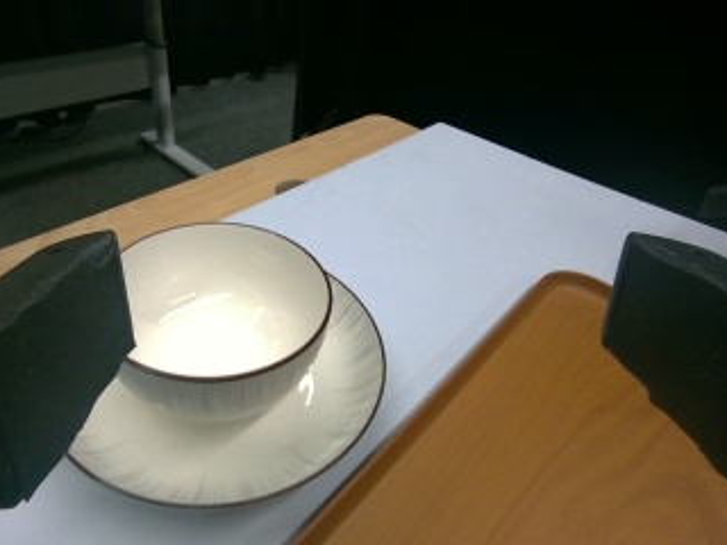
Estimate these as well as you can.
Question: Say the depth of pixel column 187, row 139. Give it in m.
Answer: Its depth is about 1.894 meters.

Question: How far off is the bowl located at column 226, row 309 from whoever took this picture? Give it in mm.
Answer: 295 millimeters.

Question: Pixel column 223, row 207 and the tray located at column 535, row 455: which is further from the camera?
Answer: I'd go with pixel column 223, row 207.

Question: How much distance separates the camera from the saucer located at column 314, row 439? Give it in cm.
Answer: It's about 25.2 centimeters away.

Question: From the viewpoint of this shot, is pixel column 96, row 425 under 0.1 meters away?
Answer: no

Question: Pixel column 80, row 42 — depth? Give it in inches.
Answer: Around 71.2 inches.

